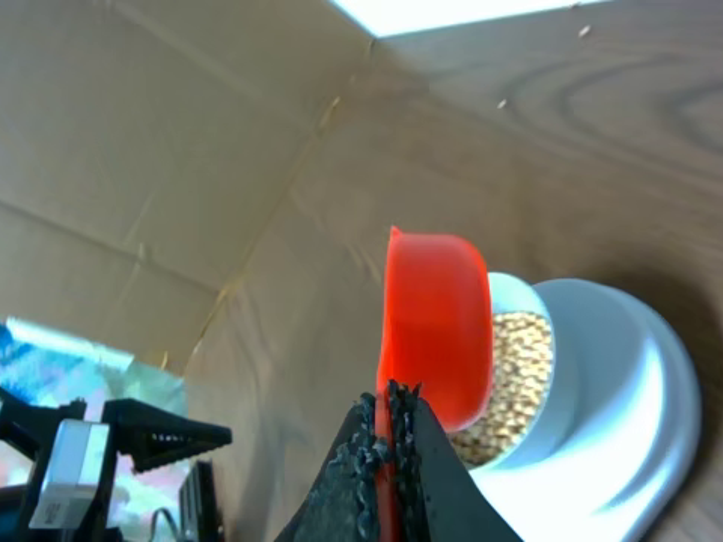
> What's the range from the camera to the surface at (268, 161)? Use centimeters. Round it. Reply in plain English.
97cm from the camera.
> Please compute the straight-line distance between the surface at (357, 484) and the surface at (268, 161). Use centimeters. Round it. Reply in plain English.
About 95cm.
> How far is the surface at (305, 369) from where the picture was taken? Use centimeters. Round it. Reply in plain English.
I'd estimate 62cm.
